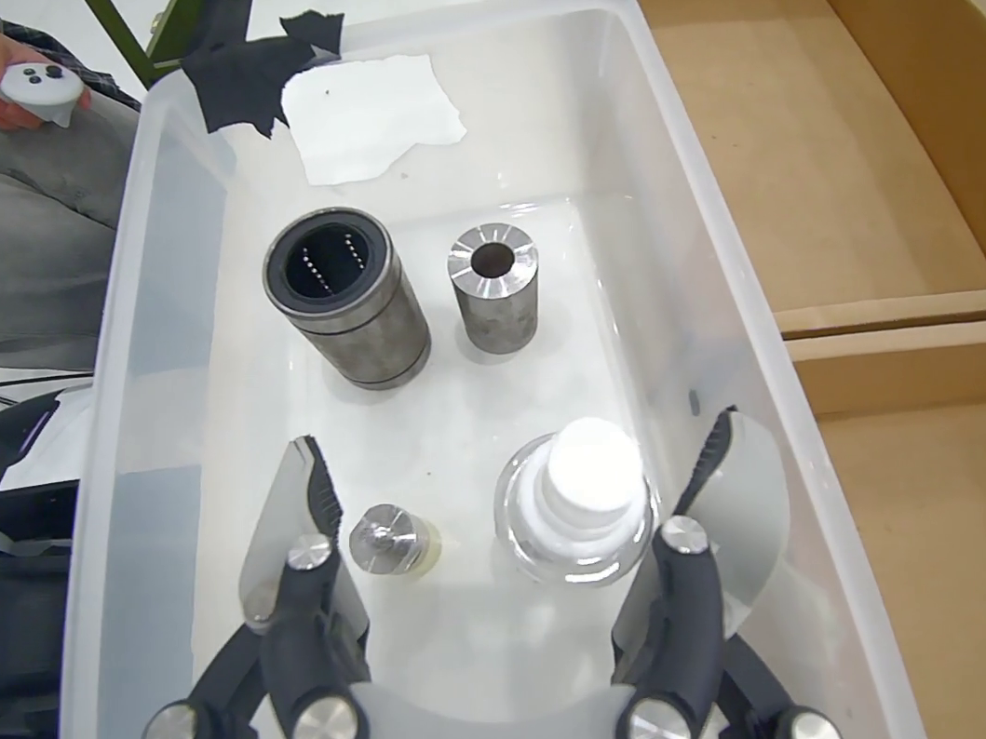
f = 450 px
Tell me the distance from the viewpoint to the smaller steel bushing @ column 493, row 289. 18.4 cm.
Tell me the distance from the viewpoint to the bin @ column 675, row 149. 14.4 cm.
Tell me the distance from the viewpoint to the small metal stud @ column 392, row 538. 15.9 cm.
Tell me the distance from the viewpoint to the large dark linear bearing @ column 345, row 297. 16.4 cm.
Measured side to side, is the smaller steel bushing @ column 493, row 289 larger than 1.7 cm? Yes.
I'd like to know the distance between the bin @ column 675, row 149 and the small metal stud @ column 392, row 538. 16.6 cm.
